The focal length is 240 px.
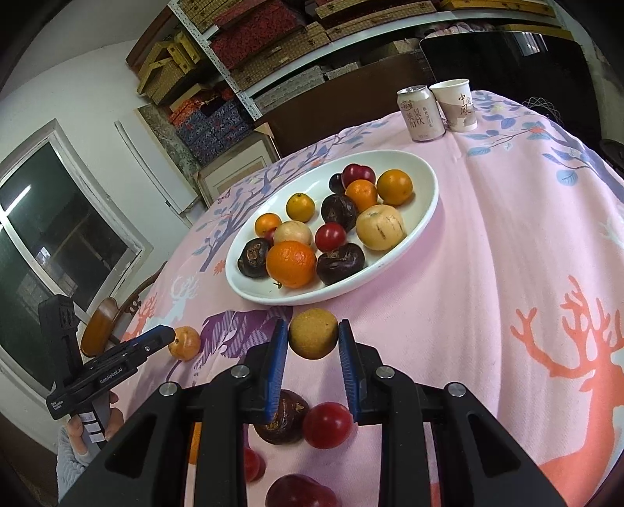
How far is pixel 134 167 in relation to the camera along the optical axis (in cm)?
107.6

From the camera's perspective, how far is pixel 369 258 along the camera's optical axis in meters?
0.21

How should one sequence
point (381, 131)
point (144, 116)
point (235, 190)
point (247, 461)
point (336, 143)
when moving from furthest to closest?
1. point (144, 116)
2. point (235, 190)
3. point (336, 143)
4. point (381, 131)
5. point (247, 461)

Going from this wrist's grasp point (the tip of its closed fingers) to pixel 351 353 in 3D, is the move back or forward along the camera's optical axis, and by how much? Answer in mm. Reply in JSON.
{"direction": "back", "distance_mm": 42}

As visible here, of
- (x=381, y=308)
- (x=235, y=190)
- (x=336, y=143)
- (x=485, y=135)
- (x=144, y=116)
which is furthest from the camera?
(x=144, y=116)

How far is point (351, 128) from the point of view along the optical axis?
0.56 metres

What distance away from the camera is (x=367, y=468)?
0.10 metres

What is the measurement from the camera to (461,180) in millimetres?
221

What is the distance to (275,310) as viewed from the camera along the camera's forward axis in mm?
235

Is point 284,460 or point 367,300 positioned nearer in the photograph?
point 284,460

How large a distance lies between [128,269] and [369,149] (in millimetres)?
1376

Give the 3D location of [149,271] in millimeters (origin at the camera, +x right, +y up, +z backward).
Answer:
(-956, -32, -1170)

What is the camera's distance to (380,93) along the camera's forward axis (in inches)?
33.62

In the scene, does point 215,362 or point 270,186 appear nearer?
point 215,362

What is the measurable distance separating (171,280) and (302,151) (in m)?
0.45

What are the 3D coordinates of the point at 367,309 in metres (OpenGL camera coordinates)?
(0.042, -0.034, -0.184)

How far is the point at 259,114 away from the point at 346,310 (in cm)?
130.6

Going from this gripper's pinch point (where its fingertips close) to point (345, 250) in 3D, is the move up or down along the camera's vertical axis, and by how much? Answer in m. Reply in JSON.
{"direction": "up", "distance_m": 0.049}

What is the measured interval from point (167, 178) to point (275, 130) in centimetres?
78.3

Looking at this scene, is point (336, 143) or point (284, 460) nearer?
point (284, 460)

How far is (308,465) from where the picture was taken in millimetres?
116

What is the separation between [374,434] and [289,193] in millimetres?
332

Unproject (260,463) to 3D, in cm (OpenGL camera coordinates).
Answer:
(-3.9, -14.5, -12.9)

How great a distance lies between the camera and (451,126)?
0.30 metres

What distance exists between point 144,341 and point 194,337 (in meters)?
0.07

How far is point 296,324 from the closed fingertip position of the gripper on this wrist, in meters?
0.01

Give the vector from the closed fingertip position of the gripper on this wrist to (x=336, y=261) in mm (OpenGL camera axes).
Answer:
(17, 40, -58)
